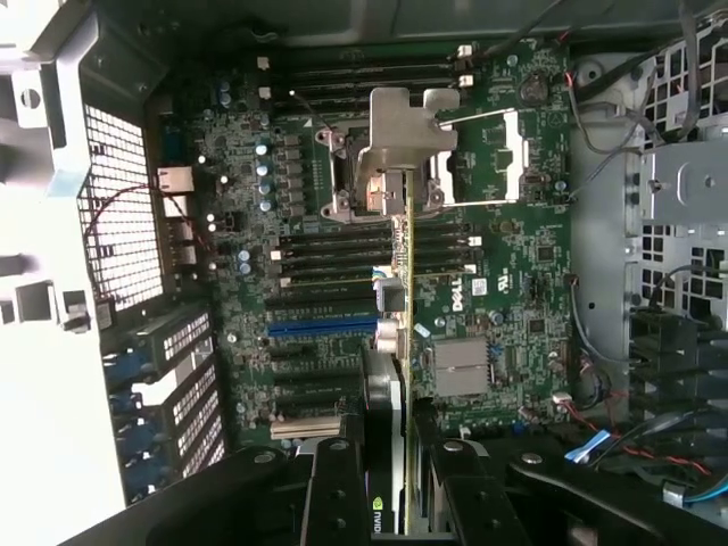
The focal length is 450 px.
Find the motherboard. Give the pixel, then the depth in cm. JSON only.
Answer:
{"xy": [535, 286], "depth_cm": 34.7}

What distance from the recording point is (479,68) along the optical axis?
0.329 meters

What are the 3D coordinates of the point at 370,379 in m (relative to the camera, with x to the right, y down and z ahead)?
(0.003, 0.034, 0.150)

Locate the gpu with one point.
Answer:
[408,296]

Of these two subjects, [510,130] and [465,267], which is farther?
[465,267]

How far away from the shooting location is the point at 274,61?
0.320 m

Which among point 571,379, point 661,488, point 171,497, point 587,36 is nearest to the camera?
point 171,497

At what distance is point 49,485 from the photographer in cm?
38.5

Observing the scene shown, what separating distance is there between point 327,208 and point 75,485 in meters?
0.325

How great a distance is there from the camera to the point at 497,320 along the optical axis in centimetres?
35.3

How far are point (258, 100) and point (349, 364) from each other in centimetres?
21.3

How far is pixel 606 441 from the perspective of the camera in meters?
0.285

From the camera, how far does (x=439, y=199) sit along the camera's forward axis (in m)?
0.337

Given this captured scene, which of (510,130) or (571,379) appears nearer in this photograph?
(510,130)

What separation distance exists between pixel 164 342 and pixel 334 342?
13.7 cm

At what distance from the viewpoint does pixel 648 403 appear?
304 millimetres

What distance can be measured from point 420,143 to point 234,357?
27.4 centimetres

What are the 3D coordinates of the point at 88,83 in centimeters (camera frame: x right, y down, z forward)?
(-13.9, -9.9, 22.4)

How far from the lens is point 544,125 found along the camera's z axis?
340 millimetres
